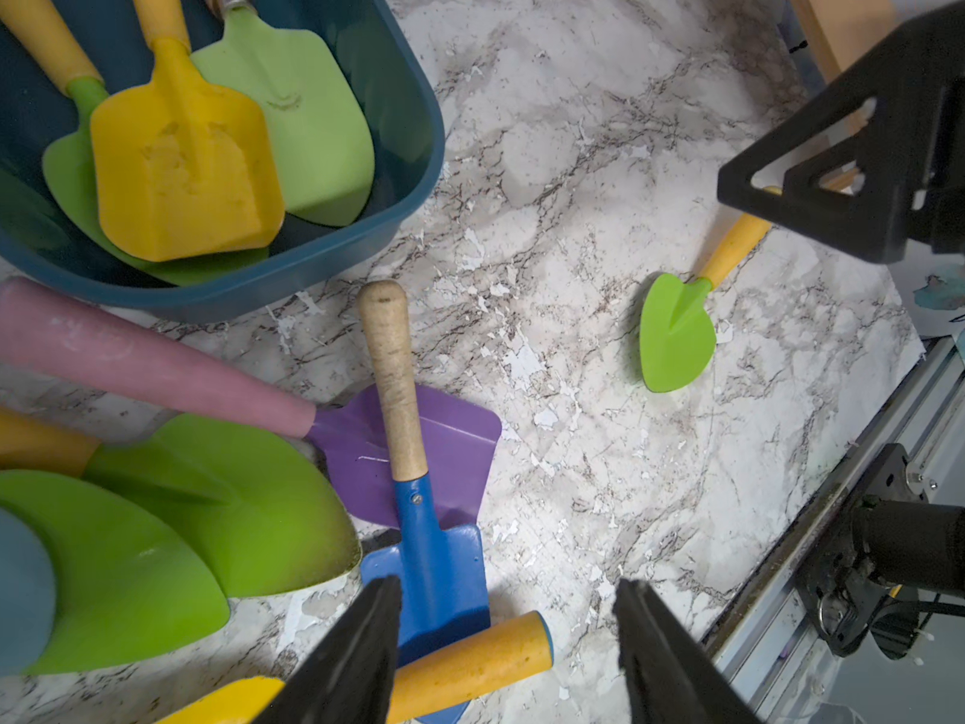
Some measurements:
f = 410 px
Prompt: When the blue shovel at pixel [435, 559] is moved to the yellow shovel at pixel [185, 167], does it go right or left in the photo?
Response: left

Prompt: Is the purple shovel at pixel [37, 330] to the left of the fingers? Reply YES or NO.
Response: YES

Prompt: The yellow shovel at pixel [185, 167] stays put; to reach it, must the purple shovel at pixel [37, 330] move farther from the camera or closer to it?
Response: farther

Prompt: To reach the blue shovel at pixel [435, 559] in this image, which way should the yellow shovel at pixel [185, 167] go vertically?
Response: down

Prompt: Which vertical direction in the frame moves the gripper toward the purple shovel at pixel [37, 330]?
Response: up

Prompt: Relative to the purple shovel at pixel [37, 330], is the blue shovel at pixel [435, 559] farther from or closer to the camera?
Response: farther

